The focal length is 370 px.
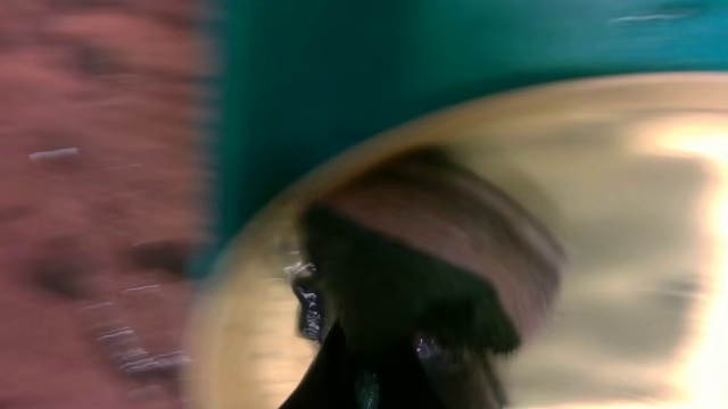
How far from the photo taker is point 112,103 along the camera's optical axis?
0.090 metres

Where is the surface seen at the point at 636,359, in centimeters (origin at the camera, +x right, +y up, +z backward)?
(7.2, -4.1, -9.7)

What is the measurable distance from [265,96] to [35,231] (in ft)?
0.284

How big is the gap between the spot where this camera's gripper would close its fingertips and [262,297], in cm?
2.8

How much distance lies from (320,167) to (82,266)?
0.087 m

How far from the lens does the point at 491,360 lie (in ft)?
0.335

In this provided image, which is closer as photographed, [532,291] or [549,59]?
[549,59]

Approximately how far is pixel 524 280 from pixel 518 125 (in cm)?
3.8

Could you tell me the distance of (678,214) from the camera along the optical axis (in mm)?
79

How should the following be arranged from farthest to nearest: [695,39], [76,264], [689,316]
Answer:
[76,264] > [689,316] > [695,39]

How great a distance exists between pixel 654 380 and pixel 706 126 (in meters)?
0.068

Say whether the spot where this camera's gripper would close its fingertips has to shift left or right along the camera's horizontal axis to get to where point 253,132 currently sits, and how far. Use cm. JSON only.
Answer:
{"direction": "left", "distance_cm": 2.6}

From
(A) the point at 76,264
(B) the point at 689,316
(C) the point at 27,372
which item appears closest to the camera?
(B) the point at 689,316

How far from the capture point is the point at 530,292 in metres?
0.090

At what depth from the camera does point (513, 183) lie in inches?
3.12

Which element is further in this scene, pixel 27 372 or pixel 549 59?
pixel 27 372

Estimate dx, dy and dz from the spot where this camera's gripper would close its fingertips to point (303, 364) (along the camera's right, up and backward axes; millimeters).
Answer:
(-16, -11, -7)

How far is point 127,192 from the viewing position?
101 millimetres

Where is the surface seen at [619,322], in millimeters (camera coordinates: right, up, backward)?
(65, -30, -93)

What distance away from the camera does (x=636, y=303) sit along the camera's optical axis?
9.1cm

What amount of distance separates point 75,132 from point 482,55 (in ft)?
0.330

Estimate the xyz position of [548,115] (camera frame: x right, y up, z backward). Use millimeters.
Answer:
(36, 18, -71)

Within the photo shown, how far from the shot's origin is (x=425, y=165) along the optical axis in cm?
8.2

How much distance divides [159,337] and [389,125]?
109 mm

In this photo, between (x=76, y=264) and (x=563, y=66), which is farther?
(x=76, y=264)

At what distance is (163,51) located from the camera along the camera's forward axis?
3.27 inches

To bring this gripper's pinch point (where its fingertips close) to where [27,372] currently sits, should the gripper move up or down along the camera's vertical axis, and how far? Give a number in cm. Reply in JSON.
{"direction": "down", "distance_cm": 3.1}
